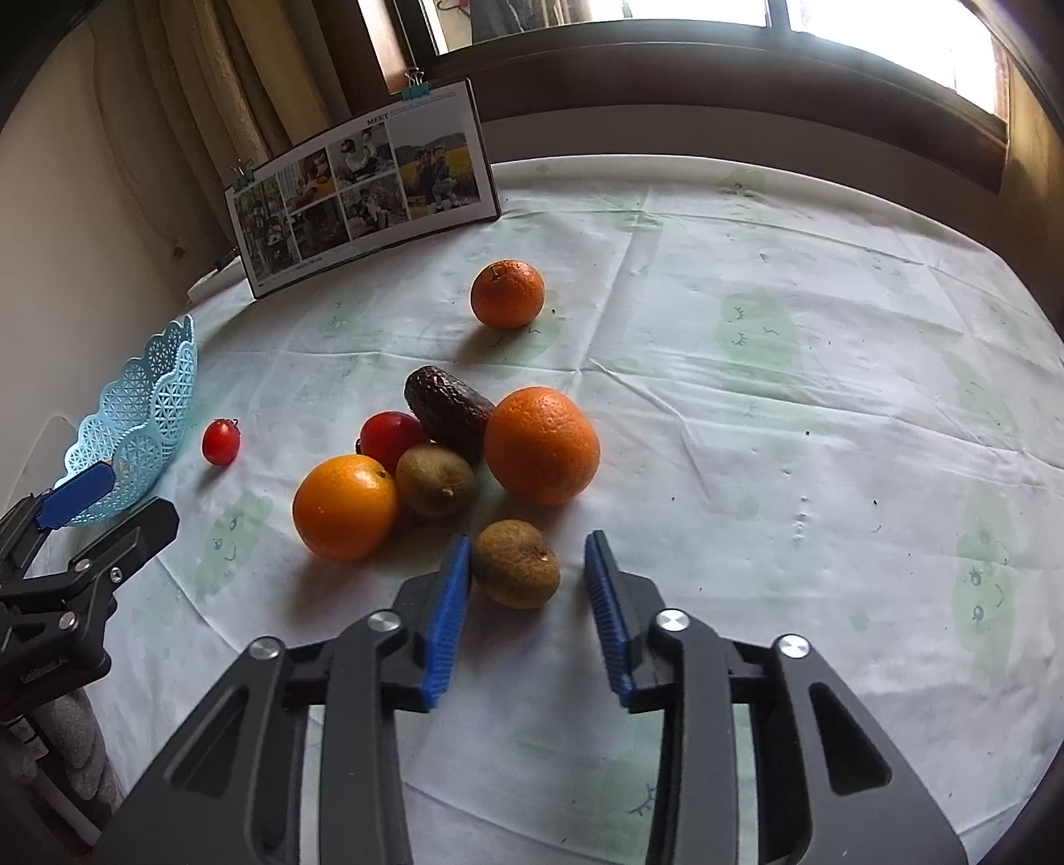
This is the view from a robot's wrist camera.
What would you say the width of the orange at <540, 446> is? 0.034 m
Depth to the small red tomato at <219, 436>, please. 0.190 m
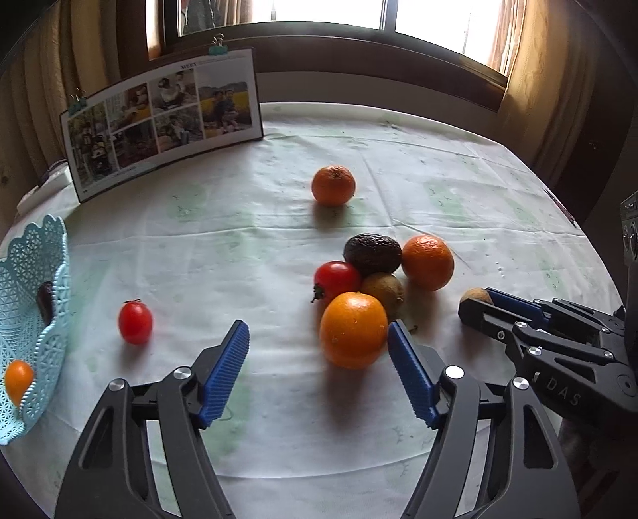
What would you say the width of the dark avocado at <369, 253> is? 0.024 m
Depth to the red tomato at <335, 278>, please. 0.141 m
